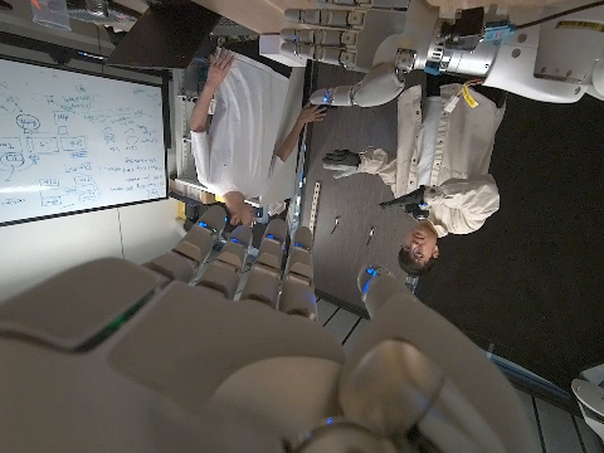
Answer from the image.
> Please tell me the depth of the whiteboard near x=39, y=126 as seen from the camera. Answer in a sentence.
The distance from the camera to the whiteboard near x=39, y=126 is 152.6 cm.
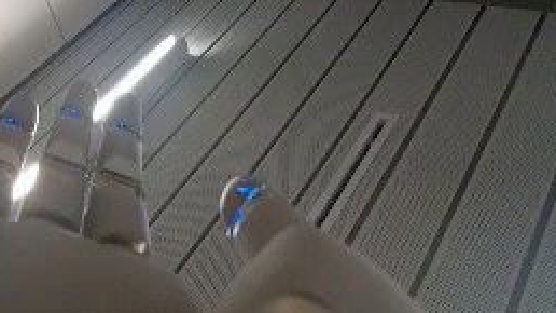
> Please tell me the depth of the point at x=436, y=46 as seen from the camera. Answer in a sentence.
The distance from the camera to the point at x=436, y=46 is 204.8 cm.
